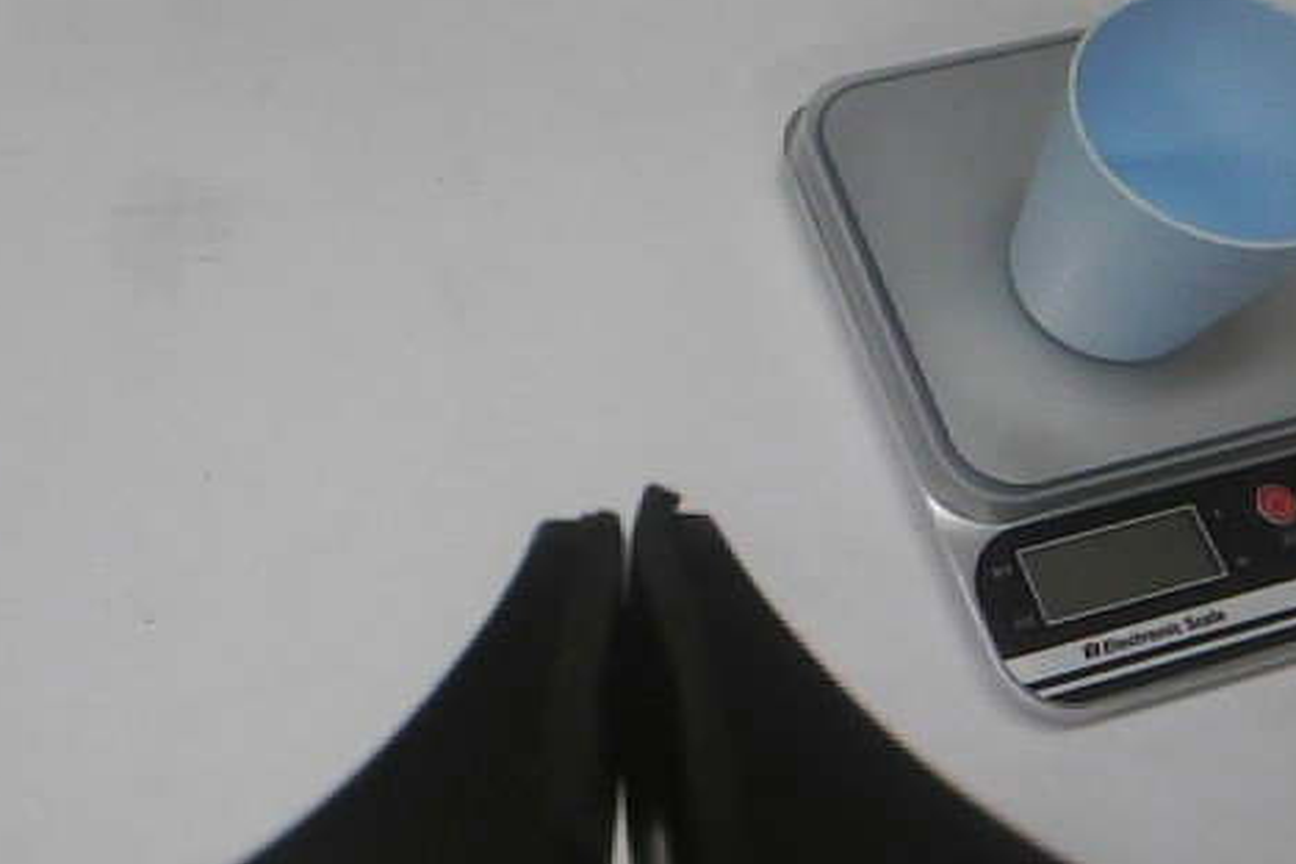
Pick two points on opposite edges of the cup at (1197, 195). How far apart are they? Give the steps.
True size ≈ 7.4 cm
Endpoints: (1080, 39), (1266, 287)
Apparent size = √((1266 - 1080)² + (287 - 39)²) = 310 px
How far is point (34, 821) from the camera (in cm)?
34.5
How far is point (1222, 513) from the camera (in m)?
0.38
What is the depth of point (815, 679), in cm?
8.7
